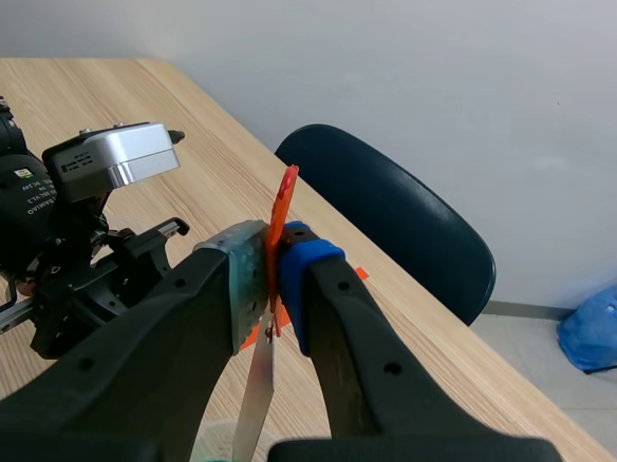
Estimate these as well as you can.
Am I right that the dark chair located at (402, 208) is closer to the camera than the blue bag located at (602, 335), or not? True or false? true
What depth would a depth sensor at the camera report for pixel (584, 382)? 1682 millimetres
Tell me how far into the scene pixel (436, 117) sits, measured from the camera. 1067 millimetres
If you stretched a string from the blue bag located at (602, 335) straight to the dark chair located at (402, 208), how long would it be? 1475 millimetres
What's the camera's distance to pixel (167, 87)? 795 millimetres
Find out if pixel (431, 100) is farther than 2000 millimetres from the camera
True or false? false
